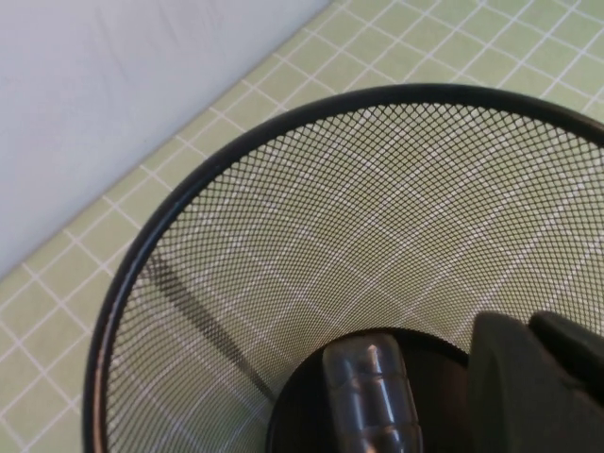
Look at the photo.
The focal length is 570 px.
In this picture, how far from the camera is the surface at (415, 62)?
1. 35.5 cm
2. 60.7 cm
2
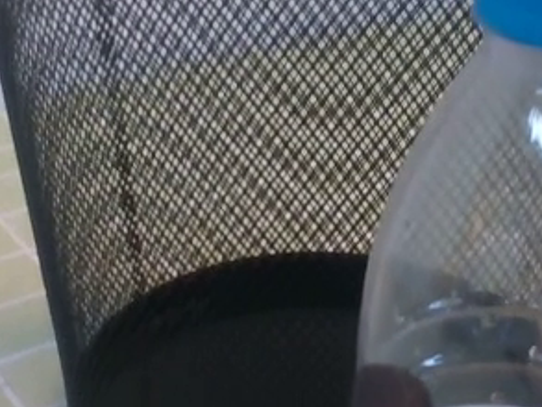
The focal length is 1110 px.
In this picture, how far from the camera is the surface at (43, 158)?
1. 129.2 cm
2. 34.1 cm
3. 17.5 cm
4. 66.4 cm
2
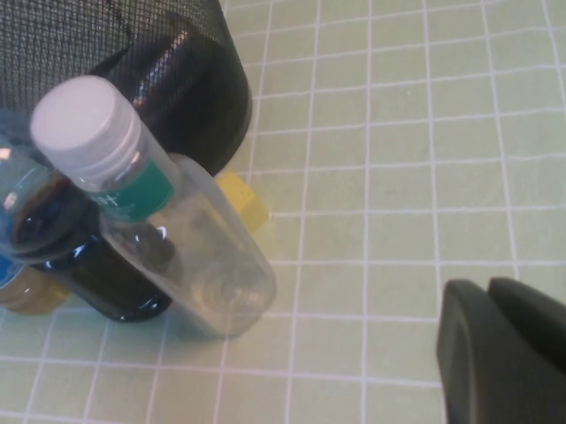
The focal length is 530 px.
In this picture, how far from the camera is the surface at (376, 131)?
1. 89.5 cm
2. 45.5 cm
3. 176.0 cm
2
